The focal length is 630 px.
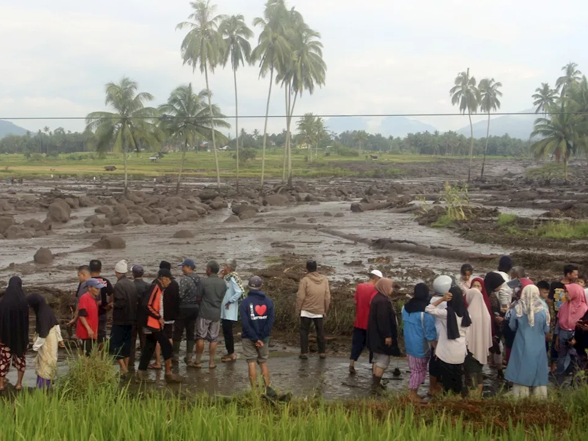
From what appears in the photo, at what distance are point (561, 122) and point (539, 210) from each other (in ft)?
72.6

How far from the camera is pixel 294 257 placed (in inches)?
754

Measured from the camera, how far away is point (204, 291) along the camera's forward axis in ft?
29.2

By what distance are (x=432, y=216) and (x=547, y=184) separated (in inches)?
1199

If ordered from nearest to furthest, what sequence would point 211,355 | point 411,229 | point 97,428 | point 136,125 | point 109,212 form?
1. point 97,428
2. point 211,355
3. point 411,229
4. point 109,212
5. point 136,125

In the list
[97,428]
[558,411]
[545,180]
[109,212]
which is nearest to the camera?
[97,428]

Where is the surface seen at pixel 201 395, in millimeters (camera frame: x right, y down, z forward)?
(-971, 1847, 6659)

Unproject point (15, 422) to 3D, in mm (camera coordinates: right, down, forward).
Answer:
(-2369, 1713, 5326)

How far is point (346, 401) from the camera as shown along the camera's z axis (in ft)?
23.1

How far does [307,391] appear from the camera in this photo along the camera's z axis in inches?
317

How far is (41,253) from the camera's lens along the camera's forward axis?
61.6ft

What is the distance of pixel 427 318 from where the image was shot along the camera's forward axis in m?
7.11

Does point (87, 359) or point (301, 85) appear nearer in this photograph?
point (87, 359)

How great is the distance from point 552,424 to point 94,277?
5662 mm

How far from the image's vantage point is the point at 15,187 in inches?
2244

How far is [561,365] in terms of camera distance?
779cm

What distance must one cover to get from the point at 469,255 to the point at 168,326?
11583mm

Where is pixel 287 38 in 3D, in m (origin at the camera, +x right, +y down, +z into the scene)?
(-0.50, -13.86, 48.47)

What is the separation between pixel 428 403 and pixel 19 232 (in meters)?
22.9

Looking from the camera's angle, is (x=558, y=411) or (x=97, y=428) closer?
(x=97, y=428)

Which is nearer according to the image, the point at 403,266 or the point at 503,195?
the point at 403,266

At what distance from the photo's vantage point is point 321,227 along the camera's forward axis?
28046mm

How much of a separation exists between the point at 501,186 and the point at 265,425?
175 feet
